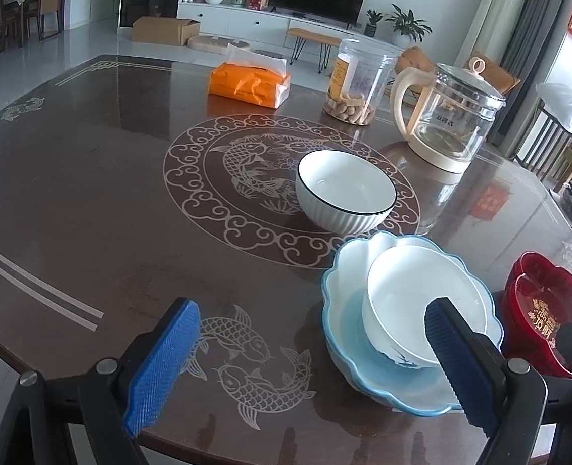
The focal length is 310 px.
Relative to the camera, the spot at pixel column 323, row 339 sits at a depth of 26 centimeters.
The distance from the camera to the spot at pixel column 428, row 35 comes out to 224 centimeters.
The z-distance from the camera to the spot at pixel column 99, row 43 is 238 centimeters.
The spot at pixel column 354, row 215 sits 29 centimeters from the camera.
Checking the spot at pixel column 382, row 401 against the spot at pixel column 480, row 100, the farther from the camera turns out to be the spot at pixel column 480, row 100.
Measured in 3D, the distance from the spot at pixel column 99, row 43 to the spot at pixel column 289, row 202 is 341 centimeters.
A straight line from the spot at pixel column 354, row 215 to the spot at pixel column 480, row 100 would be 37 centimeters long.
